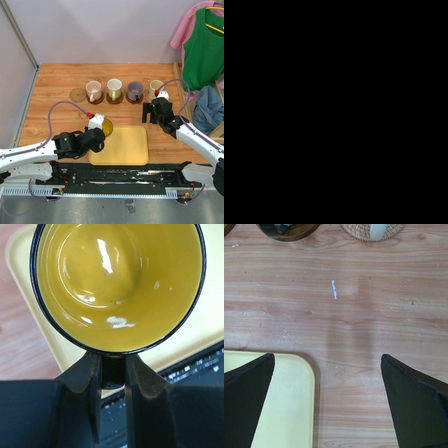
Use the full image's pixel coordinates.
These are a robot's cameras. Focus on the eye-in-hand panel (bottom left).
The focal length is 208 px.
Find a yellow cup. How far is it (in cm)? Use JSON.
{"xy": [118, 273], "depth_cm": 13.4}
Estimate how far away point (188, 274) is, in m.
0.112
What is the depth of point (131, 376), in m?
0.091
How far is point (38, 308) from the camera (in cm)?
24.7
